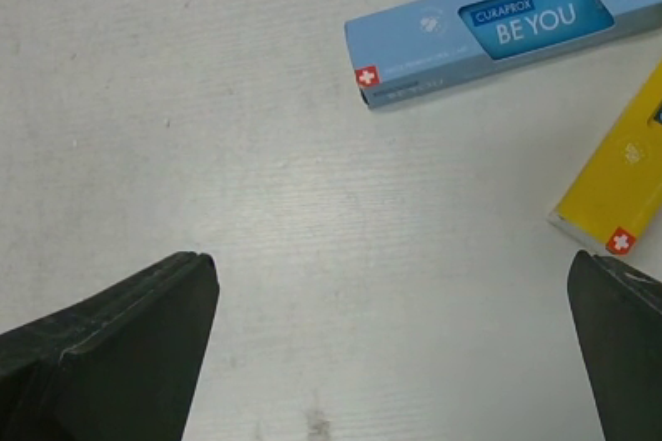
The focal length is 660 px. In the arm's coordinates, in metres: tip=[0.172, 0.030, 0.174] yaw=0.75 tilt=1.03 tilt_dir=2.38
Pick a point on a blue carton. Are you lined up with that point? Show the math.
Blue carton: at (574, 2)
Spot straight below the gripper: (418, 269)
Gap right in the picture: about 0.078 m
Gap up in the picture: about 0.128 m
Picture right, in the arm's axes = (cos(yaw), sin(yaw)) = (cos(0.75), sin(0.75)) = (0.732, 0.682)
Picture up, in the arm's axes = (-sin(yaw), cos(yaw)) = (-0.682, 0.732)
Move = gap right * picture right + gap up * picture up = 0.078 * (0.732, 0.682) + 0.128 * (-0.682, 0.732) = (-0.030, 0.147) m
Target = tip + move = (0.172, 0.030) + (-0.030, 0.147) = (0.142, 0.177) m
Length of the move = sqrt((-0.030)^2 + 0.147^2) = 0.150 m
Lined up (within 0.02 m)? 0.150 >= 0.02, so no
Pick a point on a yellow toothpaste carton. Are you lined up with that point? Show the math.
Yellow toothpaste carton: at (646, 152)
Spot straight below the gripper: (418, 269)
Gap right in the picture: about 0.104 m
Gap up in the picture: about 0.051 m
Picture right, in the arm's axes = (cos(yaw), sin(yaw)) = (cos(0.75), sin(0.75)) = (0.732, 0.682)
Picture up, in the arm's axes = (-sin(yaw), cos(yaw)) = (-0.682, 0.732)
Move = gap right * picture right + gap up * picture up = 0.104 * (0.732, 0.682) + 0.051 * (-0.682, 0.732) = (0.041, 0.108) m
Target = tip + move = (0.172, 0.030) + (0.041, 0.108) = (0.213, 0.138) m
Length of the move = sqrt(0.041^2 + 0.108^2) = 0.116 m
Lined up (within 0.02 m)? 0.116 >= 0.02, so no
